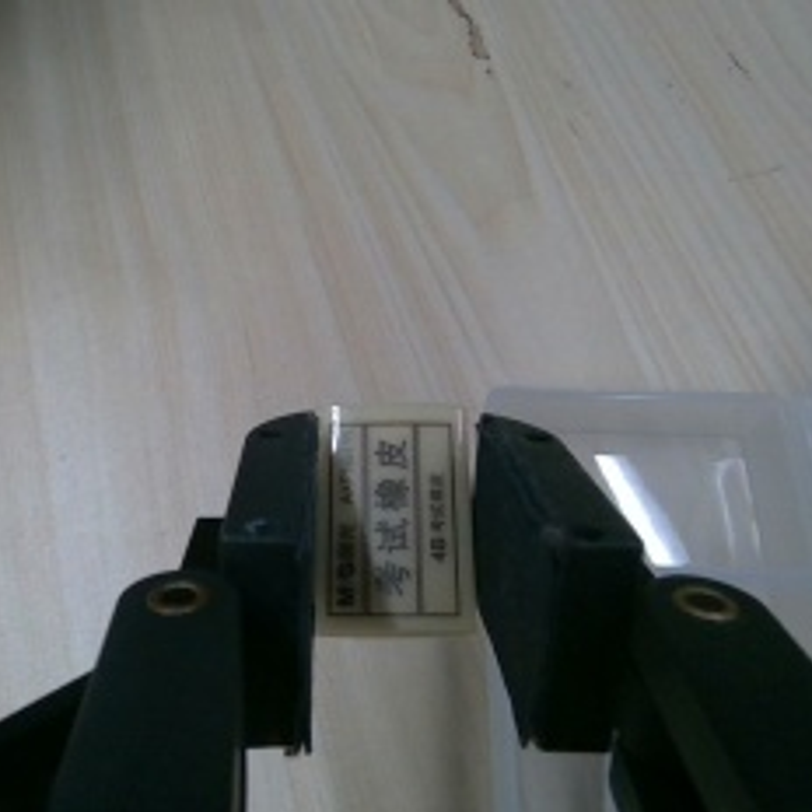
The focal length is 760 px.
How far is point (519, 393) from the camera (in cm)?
20.0
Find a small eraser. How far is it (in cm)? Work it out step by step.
Location: (397, 586)
Edge pixels: (395, 407), (395, 635)
Size in the image = 635 - 407 = 228 px
Real size: about 2.7 cm
Distance from the camera = focal length * real size / size in the image = 760 * 2.7 / 228 = 9.0 cm
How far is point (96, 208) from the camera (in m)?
0.23
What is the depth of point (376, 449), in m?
0.09
